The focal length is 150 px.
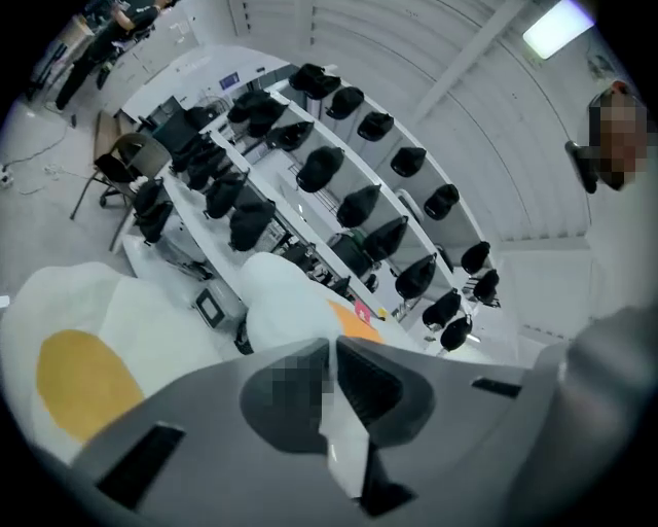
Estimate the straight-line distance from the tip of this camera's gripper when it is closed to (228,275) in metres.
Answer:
0.67

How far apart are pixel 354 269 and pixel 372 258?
0.793 feet

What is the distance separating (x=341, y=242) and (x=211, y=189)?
0.70 m

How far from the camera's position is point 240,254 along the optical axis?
2.728 feet

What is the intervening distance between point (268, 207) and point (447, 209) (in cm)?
88.1

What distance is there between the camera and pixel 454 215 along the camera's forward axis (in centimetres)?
87.2

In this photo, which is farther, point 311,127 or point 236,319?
point 236,319

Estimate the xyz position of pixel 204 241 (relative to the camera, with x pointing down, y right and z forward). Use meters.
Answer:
(-0.089, -0.569, 0.586)

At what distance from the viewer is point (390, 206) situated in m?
0.73

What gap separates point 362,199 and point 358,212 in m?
0.06

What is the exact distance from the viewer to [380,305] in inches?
27.21

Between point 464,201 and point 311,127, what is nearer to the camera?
point 311,127

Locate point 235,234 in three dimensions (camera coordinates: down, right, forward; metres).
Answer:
(-0.106, -0.371, 0.554)

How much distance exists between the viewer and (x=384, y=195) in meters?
0.69

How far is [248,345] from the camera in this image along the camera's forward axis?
84.2 cm

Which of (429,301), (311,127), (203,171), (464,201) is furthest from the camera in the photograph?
(429,301)

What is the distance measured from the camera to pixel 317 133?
66.8 cm

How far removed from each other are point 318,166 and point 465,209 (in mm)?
925

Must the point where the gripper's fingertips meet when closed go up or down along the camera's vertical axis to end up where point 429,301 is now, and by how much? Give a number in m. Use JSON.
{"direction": "down", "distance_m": 0.321}

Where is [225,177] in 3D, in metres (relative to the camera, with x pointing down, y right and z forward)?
(-0.355, -0.442, 0.539)

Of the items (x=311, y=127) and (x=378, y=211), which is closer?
(x=311, y=127)

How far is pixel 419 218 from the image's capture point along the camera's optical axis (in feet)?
2.94

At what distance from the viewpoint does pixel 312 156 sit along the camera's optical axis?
1.913 ft

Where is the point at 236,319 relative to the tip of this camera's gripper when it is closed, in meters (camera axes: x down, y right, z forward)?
(0.323, -0.604, 0.763)

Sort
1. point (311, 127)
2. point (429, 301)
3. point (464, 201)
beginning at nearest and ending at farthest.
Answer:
point (311, 127) < point (464, 201) < point (429, 301)

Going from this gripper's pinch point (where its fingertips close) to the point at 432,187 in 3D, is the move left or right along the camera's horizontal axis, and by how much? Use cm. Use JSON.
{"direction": "right", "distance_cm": 66.9}

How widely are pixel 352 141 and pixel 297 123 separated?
711 mm
